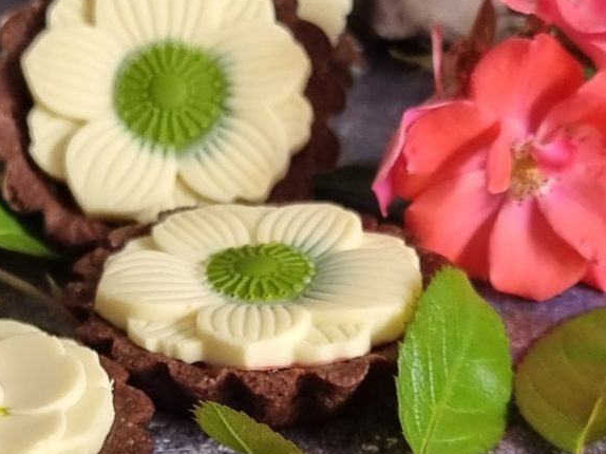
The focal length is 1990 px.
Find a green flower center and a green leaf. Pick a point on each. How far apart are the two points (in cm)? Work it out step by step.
Green flower center: pixel (171, 95), depth ≈ 40.0 cm
Green leaf: pixel (454, 373), depth ≈ 35.1 cm
Difference across the image ≈ 7.8 cm
Depth difference = 40.0 - 35.1 = 4.9 cm
Total distance = √(difference across the image² + depth difference²) = √(7.8² + 4.9²) = 9.2 cm
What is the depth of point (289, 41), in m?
0.409
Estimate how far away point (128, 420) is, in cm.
34.0
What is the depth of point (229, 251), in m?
0.375
